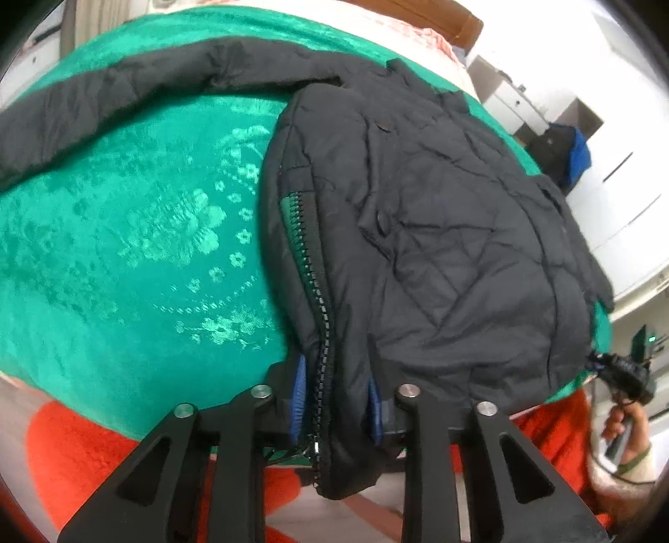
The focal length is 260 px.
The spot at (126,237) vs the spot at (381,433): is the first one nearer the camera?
no
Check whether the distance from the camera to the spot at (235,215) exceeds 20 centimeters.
no
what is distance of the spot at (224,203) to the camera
14.9 centimeters
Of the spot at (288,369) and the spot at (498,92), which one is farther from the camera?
the spot at (498,92)
